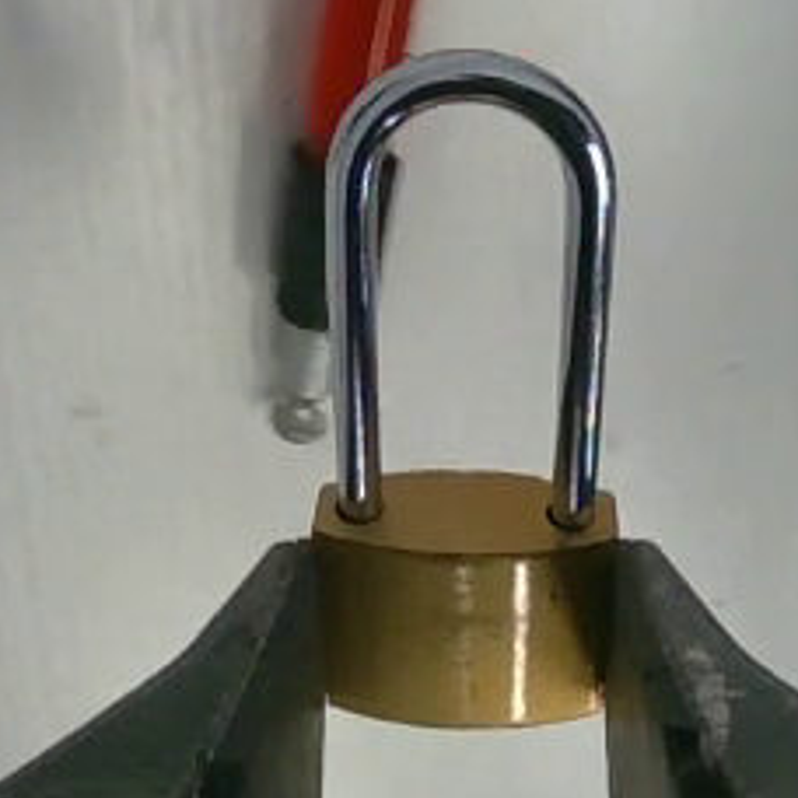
I'd like to know the width of the padlock seen at (460,579).
around 2.4 centimetres
I want to know how far the padlock seen at (460,579) is from the camera.
around 12.7 centimetres
